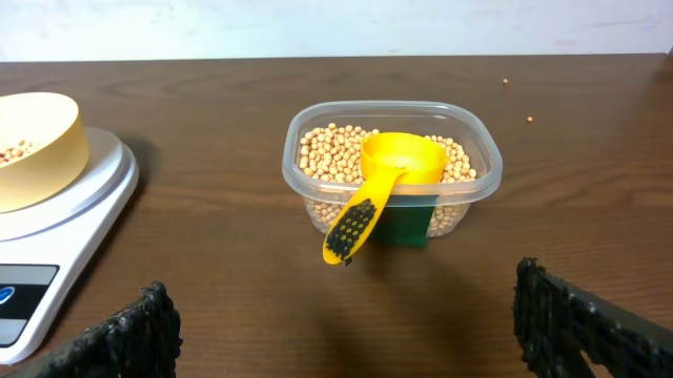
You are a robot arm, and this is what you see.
Which one is farther, camera-wise: point (342,266) or the scoop @ (384,184)?
Answer: Point (342,266)
Find the depth of point (98,312).
Answer: Approximately 23.9 centimetres
Give the depth of point (73,306) relative to the camera.
Answer: Approximately 24.3 centimetres
the camera and point (530,32) more than 100 centimetres apart?
Answer: No
does the camera sit more than 60 centimetres from point (350,281)
Answer: No
Give an estimate of the distance between point (213,95) and the scoop @ (384,184).
Answer: Approximately 34.6 centimetres
Which is the far one, point (663,186) or point (213,95)?
Answer: Point (213,95)
